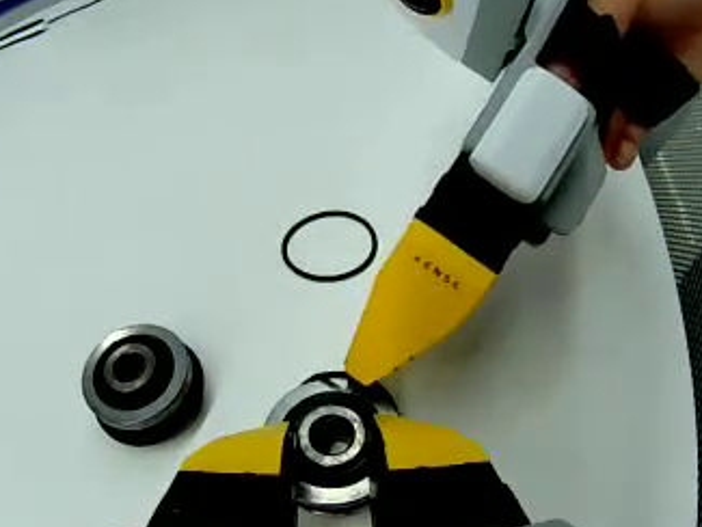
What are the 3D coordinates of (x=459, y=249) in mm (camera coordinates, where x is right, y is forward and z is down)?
(31, 127, -4)

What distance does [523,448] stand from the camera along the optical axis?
0.453ft

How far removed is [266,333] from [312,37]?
0.348 m

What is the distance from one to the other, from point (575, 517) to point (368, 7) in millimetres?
542

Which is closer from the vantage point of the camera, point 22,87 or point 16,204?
point 16,204

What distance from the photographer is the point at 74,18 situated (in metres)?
0.655

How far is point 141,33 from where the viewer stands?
0.494 meters

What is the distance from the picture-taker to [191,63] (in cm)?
38.8

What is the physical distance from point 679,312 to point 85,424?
0.252 meters

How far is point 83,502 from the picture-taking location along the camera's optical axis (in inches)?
4.90

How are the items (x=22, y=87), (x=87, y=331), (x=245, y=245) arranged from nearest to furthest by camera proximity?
1. (x=87, y=331)
2. (x=245, y=245)
3. (x=22, y=87)

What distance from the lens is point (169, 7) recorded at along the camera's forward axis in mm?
586

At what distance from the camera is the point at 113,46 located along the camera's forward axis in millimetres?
470

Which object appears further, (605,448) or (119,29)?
(119,29)

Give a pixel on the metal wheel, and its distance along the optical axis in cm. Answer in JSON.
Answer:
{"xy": [333, 443], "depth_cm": 13.2}

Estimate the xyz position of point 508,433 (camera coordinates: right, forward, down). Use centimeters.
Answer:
(5.4, 14.3, 5.9)

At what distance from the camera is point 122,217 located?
23.0 cm
